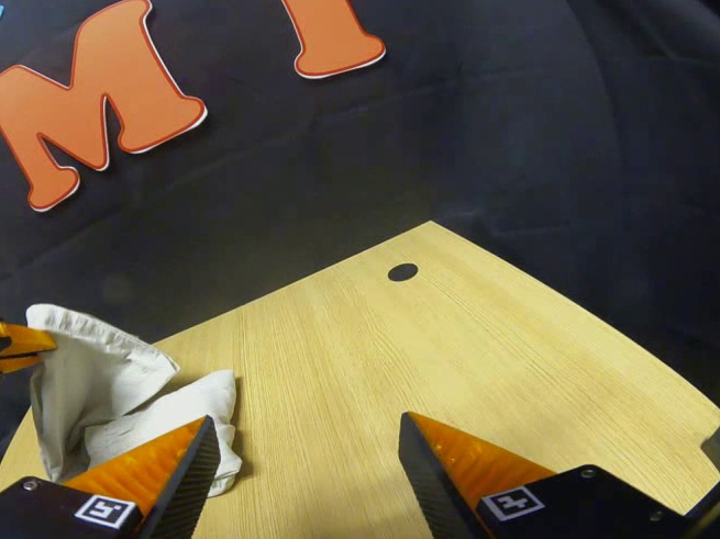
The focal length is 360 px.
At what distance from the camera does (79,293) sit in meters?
0.52

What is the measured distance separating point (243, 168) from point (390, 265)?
317mm

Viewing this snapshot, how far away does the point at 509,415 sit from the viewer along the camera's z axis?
12.12 inches

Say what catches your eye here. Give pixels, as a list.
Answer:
- trousers (110, 394)

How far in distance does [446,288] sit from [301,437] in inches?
12.47

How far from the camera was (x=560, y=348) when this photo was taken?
1.164ft

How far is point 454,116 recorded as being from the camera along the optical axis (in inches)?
23.81

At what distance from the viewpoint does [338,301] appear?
0.58 meters

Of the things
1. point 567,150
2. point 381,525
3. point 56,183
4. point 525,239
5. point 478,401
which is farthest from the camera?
point 525,239

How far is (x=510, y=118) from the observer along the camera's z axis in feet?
1.87

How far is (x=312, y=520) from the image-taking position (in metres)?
0.26

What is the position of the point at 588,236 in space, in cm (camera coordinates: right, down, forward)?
(47.2, -7.4, 60.6)

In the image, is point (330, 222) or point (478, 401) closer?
point (478, 401)

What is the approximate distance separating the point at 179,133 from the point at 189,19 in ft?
0.72

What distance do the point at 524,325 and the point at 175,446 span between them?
411mm

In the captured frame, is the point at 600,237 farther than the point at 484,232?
No

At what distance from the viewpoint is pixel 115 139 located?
1.353 feet

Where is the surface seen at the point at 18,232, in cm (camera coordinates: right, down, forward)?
(-60.0, -8.0, 40.1)
